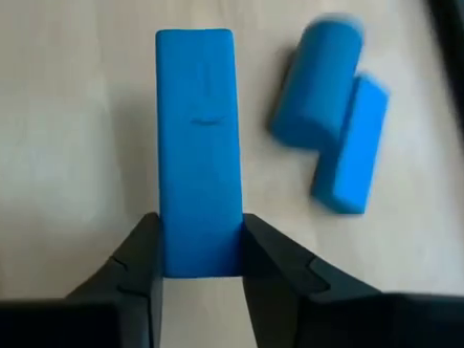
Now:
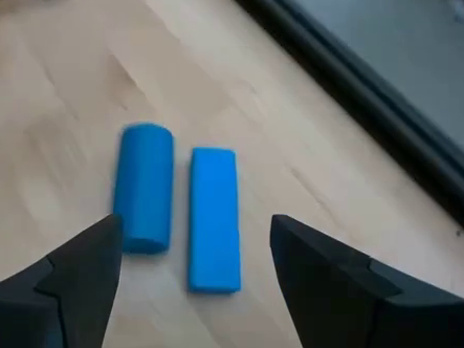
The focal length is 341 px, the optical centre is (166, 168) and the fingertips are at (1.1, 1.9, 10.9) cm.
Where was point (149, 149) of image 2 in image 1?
[337, 48]
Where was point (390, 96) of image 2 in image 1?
out of view
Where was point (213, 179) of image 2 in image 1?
[367, 114]
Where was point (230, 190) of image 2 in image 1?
[377, 129]
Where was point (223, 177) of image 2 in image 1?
[375, 116]
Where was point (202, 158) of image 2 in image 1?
[363, 90]
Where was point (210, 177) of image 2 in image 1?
[365, 111]
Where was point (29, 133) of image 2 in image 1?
out of view
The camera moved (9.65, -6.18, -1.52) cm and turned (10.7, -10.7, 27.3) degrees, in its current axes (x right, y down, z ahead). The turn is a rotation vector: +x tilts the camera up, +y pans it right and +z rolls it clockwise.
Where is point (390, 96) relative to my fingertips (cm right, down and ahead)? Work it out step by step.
In image 1: out of view, so can't triangulate
Depth ≈ 21.5 cm
Right of the camera = (x - centre x) * depth / focal length = (390 - 166) * 21.5 / 341 = 14.1 cm
Down from the camera = (y - centre y) * depth / focal length = (96 - 168) * 21.5 / 341 = -4.5 cm
Offset = (right, down, depth) - fingertips = (14.1, -4.5, 21.5) - (1.1, 1.9, 10.9) = (13.0, -6.4, 10.6) cm
If I closed now, would that point be between the fingertips? no
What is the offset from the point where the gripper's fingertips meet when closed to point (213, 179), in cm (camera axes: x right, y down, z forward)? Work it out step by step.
In image 1: (367, 114)
Lens distortion: small
Without the rotation = (367, 114) rotated by (-10.7, 10.7, -27.3) degrees = (412, 64)
Shift in x = 412 - 213 = 199 px
Pixels from centre = 412 - 166 = 246 px
Depth = (focal length * move right - pixels from centre * move ahead) / shift = (341 * 9.65 - 246 * (-1.52)) / 199 = (3290.65 - (-373.92)) / 199 = 3664.57 / 199 = 18.4 cm
Right of the camera = (x - centre x) * depth / focal length = (213 - 166) * 18.4 / 341 = 2.5 cm
Down from the camera = (y - centre y) * depth / focal length = (179 - 168) * 18.4 / 341 = 0.6 cm
Offset = (right, down, depth) - fingertips = (2.5, 0.6, 18.4) - (1.1, 1.9, 10.9) = (1.4, -1.3, 7.5) cm
If I closed now, would that point be between the fingertips? no
